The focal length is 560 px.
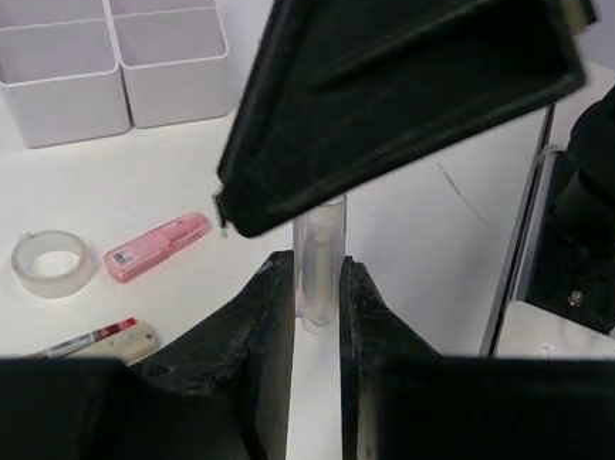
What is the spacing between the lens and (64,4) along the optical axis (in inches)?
19.96

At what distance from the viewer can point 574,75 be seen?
0.107m

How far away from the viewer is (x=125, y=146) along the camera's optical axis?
516 millimetres

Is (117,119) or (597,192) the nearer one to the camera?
(597,192)

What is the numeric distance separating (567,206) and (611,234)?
0.135 feet

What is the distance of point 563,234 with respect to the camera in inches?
18.42

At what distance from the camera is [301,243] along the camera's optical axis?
14.0cm

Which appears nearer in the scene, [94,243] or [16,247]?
[16,247]

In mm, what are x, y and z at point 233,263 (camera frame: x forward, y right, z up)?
(444, -57, -26)

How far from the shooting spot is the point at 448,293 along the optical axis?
44.0cm

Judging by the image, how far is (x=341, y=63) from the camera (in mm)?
119

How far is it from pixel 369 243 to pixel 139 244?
7.20 inches

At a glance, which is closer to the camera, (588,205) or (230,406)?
(230,406)

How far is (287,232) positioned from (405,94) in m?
0.352

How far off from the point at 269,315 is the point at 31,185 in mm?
440

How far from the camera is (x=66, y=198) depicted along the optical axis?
1.547ft

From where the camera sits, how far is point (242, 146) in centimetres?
12.6

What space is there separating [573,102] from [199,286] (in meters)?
0.459

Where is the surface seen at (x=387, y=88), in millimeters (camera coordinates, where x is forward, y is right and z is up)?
(120, 17, 31)

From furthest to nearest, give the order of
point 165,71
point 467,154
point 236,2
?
point 236,2 → point 467,154 → point 165,71

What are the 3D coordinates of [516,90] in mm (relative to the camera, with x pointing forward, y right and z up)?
(116, 45, 30)

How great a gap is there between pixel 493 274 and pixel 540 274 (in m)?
0.037

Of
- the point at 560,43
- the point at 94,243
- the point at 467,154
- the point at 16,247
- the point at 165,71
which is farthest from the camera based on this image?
the point at 467,154
